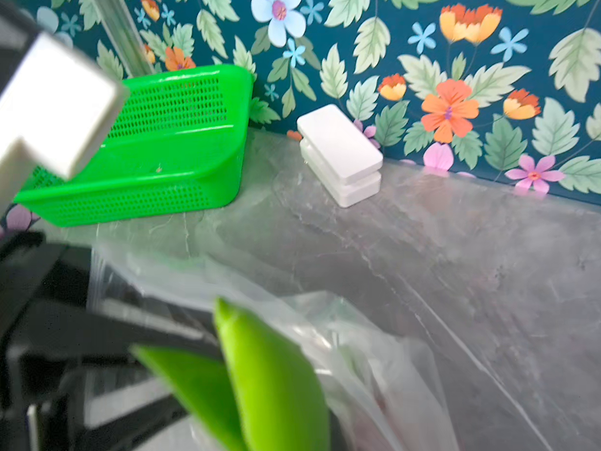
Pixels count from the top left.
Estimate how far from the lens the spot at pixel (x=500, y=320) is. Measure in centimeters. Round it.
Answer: 34 cm.
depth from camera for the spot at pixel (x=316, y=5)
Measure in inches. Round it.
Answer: It's roughly 18 in from the lens.
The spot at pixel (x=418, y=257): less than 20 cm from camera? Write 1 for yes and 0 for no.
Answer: 0
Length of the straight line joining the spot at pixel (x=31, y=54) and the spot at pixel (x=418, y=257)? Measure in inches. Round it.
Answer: Approximately 15 in.
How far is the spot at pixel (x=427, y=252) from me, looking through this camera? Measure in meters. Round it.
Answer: Roughly 0.40 m from the viewpoint.
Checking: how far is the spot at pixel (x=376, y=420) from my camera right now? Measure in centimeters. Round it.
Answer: Depth: 23 cm.
